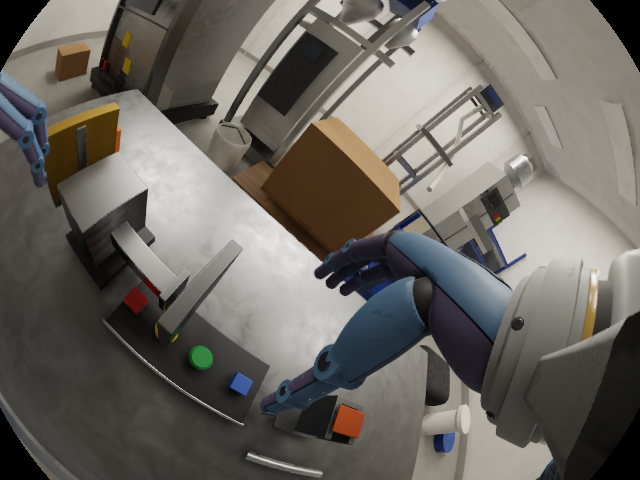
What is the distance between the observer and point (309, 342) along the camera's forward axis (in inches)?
18.74

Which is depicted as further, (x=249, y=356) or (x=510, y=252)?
(x=510, y=252)

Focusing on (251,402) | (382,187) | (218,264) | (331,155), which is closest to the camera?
(218,264)

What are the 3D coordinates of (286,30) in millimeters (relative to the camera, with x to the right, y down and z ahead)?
(-283, -1770, 1216)

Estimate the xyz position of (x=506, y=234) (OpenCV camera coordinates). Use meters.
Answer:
(4.602, -0.136, 3.987)

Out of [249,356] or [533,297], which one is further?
[249,356]

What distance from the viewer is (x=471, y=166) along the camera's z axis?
4490 millimetres

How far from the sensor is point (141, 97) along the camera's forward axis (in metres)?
0.47

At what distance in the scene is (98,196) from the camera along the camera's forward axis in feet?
0.57

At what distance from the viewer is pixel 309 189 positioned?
5.373 ft

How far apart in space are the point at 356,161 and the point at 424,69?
459.3cm

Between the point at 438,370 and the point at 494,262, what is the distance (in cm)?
357.2

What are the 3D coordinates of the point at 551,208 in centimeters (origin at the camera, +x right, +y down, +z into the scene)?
(543.3, -73.9, 297.7)

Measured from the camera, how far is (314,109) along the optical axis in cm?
160.6

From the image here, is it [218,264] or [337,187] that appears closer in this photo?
[218,264]

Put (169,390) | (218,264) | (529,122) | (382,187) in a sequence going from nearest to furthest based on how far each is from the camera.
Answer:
(218,264), (169,390), (382,187), (529,122)

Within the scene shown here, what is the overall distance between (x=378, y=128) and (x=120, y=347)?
5.76 metres

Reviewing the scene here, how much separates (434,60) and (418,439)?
6.13m

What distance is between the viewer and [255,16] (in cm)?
112.9

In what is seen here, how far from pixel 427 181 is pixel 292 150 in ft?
15.95

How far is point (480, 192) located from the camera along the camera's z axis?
2.16 metres

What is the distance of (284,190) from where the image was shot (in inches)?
67.25

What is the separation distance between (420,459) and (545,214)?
543.5cm
